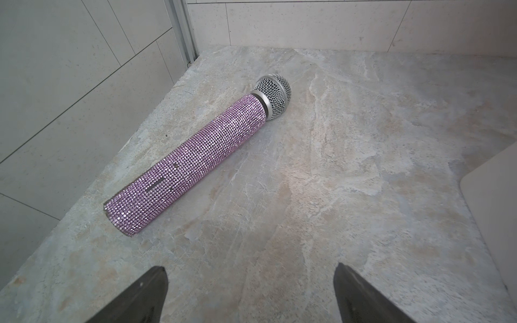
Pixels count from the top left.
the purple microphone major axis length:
9 inches.
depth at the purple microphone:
7 inches.
